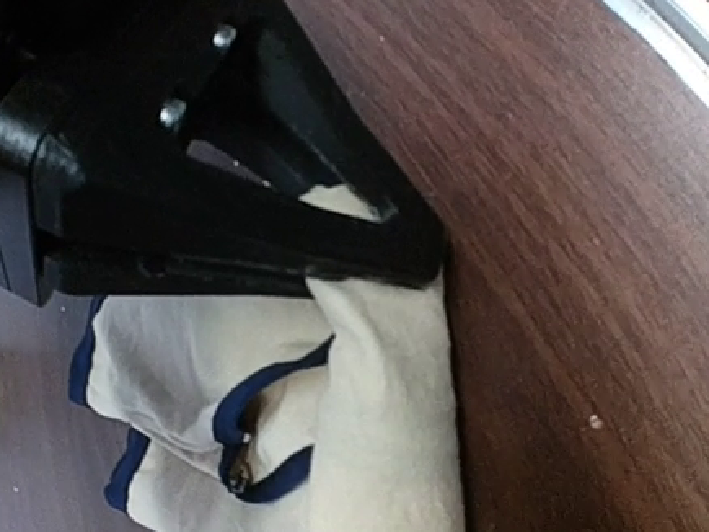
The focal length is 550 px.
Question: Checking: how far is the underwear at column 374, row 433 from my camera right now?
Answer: about 10.4 cm

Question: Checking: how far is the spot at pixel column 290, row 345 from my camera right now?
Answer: about 14.4 cm

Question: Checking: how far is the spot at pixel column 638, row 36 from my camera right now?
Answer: about 10.5 cm

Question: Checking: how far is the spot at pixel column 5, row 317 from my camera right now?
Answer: about 35.4 cm

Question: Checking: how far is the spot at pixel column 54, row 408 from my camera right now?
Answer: about 26.7 cm

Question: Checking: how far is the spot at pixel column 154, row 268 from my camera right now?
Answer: about 10.2 cm

